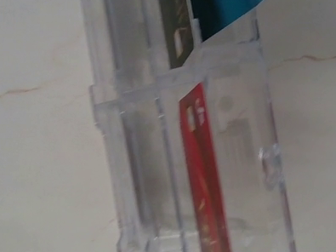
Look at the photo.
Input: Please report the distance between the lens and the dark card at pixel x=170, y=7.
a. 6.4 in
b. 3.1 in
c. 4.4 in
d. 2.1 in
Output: a
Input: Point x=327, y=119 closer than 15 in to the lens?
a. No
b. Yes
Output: b
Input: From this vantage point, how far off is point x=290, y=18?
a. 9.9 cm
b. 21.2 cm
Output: b
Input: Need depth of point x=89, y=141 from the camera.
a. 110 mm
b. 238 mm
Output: b
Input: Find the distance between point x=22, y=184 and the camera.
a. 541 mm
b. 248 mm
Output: b
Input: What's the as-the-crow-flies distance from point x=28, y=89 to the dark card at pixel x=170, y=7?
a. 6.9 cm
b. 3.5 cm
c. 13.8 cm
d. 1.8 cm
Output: c
